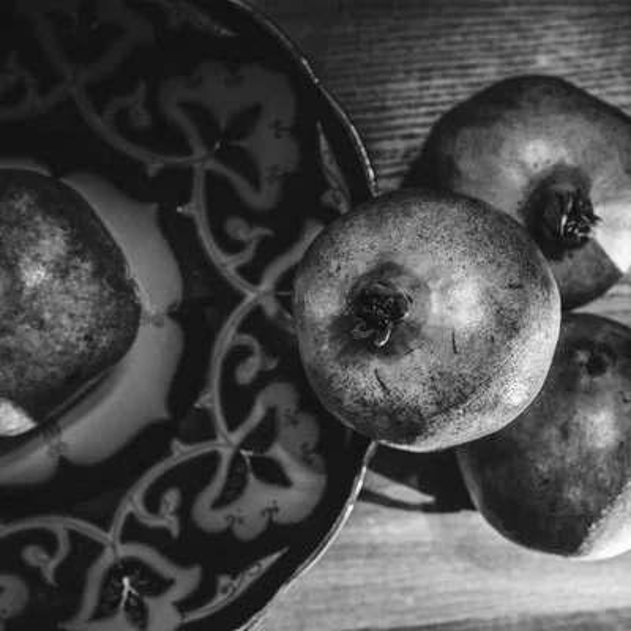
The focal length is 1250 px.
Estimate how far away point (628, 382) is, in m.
0.443
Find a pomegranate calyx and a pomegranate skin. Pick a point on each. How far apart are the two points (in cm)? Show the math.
Pomegranate calyx: pixel (377, 311), depth ≈ 36.8 cm
Pomegranate skin: pixel (442, 324), depth ≈ 37.7 cm
Difference across the image ≈ 2.0 cm
Depth difference = 37.7 - 36.8 = 0.9 cm
Distance = √(difference across the image² + depth difference²) = √(2.0² + 0.9²) = 2.2 cm
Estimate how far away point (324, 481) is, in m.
0.444
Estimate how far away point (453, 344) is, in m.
0.378
